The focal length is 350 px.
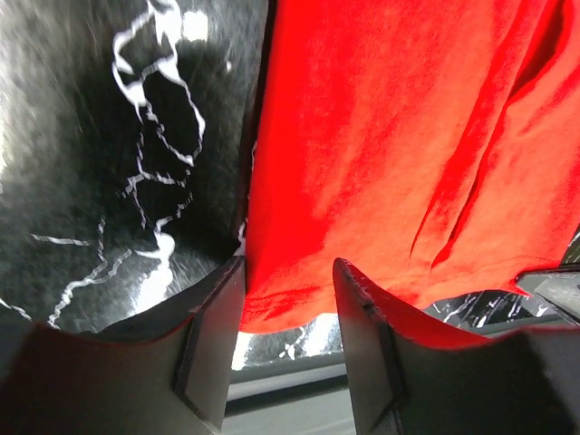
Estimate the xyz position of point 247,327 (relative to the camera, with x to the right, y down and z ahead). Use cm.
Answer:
(-2.0, 5.0, 16.4)

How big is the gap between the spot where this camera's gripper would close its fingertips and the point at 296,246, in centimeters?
1.0

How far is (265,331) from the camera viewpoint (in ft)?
0.561

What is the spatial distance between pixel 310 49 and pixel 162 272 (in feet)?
0.319

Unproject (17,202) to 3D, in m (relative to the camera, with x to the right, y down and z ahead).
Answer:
(-0.081, -0.005, 0.103)

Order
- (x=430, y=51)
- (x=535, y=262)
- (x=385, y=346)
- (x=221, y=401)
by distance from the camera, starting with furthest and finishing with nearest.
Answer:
(x=535, y=262) → (x=430, y=51) → (x=221, y=401) → (x=385, y=346)

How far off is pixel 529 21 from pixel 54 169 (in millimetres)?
185

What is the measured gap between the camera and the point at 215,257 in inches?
5.70

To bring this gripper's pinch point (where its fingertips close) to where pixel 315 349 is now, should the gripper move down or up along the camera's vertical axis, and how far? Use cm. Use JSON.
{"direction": "down", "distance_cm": 5.8}

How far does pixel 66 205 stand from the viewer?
0.359ft

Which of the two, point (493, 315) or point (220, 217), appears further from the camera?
point (493, 315)

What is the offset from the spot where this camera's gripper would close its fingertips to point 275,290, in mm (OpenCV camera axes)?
(-5, 12, 11)

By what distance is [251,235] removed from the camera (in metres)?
0.144

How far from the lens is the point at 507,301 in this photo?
30.4 cm

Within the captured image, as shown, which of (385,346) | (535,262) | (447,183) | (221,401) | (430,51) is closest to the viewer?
(385,346)

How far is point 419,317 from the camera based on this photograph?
0.085 m

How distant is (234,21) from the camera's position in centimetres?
10.2

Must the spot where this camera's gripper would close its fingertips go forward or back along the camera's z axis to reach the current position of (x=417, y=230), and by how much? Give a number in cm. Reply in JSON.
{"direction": "forward", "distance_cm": 3.6}

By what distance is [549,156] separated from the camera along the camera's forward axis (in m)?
0.200

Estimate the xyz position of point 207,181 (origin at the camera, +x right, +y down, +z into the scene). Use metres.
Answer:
(-0.030, -0.014, 0.125)

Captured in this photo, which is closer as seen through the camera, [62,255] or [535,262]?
[62,255]

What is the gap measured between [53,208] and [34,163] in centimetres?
1.5

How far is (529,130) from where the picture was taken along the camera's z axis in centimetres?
18.1

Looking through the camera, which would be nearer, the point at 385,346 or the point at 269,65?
the point at 385,346

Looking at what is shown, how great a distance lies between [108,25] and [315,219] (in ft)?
0.325

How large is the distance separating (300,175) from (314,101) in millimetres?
28

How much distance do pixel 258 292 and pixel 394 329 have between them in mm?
90
